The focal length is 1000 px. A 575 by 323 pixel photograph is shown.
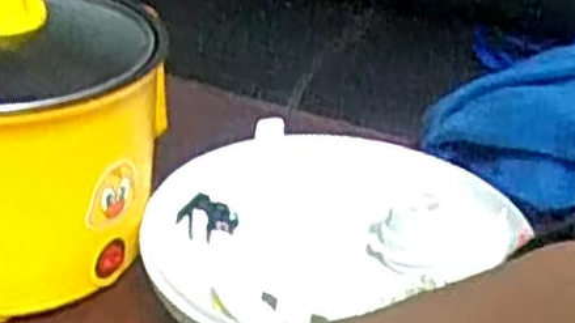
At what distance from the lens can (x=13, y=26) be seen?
19.15 inches

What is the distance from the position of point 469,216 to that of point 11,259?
0.915ft

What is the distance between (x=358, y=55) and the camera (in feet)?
1.781

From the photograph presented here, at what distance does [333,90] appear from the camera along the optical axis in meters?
0.610

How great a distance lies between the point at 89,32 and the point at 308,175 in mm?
168

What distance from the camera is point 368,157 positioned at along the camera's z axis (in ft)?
2.048

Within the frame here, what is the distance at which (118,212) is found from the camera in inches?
19.82

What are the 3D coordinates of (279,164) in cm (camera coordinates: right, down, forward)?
(-0.5, 0.2, 62.6)

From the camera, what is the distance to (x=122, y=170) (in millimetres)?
495

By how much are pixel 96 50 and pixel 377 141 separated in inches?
7.15

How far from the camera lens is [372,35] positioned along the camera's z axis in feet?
1.666

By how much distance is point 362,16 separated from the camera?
486 millimetres

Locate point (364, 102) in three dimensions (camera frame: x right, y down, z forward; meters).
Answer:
(0.047, -0.036, 0.613)

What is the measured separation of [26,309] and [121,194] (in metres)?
0.075

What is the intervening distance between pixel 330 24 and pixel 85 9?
0.447 ft

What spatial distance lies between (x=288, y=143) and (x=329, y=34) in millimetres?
104

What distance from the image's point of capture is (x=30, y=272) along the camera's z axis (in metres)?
0.489

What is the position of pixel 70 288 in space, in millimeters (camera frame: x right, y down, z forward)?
(-111, 65, 509)
